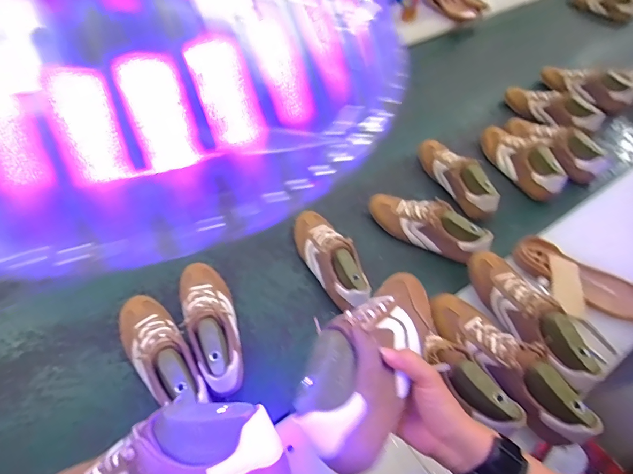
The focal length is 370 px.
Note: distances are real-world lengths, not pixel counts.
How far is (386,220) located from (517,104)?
0.742 metres

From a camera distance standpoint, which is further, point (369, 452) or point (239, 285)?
point (239, 285)

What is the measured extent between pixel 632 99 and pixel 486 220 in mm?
842

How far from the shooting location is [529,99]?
125.0cm

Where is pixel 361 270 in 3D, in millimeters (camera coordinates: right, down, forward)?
(89, 68, 749)

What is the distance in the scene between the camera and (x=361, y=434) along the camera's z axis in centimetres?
35.1

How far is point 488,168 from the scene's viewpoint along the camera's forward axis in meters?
1.111

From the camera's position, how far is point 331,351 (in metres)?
0.392

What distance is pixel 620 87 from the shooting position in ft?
4.225

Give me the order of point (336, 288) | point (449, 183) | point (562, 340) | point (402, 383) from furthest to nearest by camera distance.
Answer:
point (449, 183), point (336, 288), point (562, 340), point (402, 383)

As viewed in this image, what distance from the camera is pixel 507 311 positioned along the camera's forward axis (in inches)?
26.60

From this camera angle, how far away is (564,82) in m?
1.327

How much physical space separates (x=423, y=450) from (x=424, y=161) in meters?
0.796

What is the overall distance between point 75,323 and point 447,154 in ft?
3.140

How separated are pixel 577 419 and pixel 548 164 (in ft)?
2.132

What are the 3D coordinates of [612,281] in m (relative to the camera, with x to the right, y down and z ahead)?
(0.584, 0.089, 0.770)

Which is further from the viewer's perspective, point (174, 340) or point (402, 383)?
point (174, 340)

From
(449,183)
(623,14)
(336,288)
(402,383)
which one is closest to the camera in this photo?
(402,383)

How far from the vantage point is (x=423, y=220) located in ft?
2.771

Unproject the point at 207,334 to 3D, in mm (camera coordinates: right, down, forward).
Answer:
(-185, 166, 616)

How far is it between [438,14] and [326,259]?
4.904 ft

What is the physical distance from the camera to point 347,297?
73.2cm

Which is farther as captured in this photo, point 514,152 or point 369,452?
point 514,152
